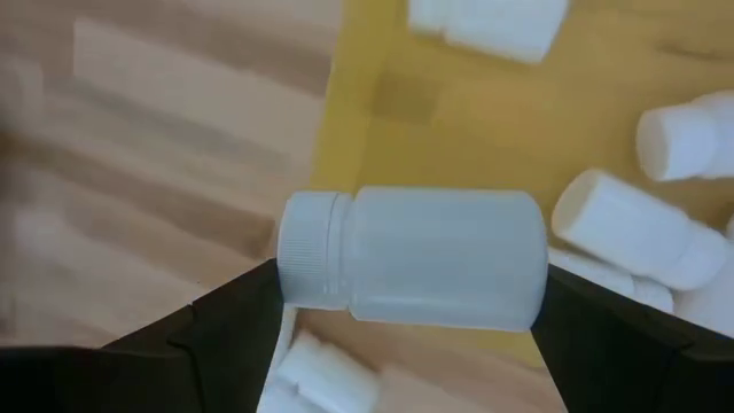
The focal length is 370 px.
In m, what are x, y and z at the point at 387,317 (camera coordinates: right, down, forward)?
(0.005, 0.028, 0.096)

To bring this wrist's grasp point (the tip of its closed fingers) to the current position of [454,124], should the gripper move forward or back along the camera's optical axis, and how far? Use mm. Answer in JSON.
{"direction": "forward", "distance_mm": 114}

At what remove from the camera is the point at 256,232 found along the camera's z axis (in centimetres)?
28.1

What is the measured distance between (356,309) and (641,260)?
16.7 centimetres

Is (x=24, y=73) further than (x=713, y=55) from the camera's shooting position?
Yes

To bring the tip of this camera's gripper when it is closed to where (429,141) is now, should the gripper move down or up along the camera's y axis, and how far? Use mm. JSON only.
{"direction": "up", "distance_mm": 60}

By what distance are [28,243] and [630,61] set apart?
0.497 meters

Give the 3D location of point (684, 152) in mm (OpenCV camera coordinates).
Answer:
(144, -26, 168)

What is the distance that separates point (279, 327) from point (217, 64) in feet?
0.707

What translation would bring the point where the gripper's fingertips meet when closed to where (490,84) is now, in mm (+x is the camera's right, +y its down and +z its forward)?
(59, -90, 103)

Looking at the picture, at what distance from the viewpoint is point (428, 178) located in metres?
0.237

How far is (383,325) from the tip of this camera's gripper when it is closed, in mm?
180

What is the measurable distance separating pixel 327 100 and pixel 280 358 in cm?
18.0

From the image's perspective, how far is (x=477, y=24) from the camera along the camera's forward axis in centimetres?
17.7

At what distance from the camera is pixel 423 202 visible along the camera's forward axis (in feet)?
0.312

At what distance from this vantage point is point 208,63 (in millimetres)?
253

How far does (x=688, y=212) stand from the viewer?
206 millimetres

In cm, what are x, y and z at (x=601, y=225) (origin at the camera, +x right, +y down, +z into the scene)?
(11.5, 0.8, 18.2)

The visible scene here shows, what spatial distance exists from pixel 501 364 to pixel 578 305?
21.0cm

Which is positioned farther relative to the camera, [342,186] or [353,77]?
[342,186]

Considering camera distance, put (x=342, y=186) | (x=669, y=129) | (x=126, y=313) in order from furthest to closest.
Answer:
1. (x=126, y=313)
2. (x=342, y=186)
3. (x=669, y=129)

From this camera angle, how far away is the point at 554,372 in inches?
3.44

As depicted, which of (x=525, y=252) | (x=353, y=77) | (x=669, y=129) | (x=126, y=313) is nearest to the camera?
(x=525, y=252)

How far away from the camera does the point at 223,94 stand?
0.256 meters

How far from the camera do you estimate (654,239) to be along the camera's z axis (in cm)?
17.8

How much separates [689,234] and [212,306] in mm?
211

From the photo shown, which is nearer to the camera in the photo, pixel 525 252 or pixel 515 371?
pixel 525 252
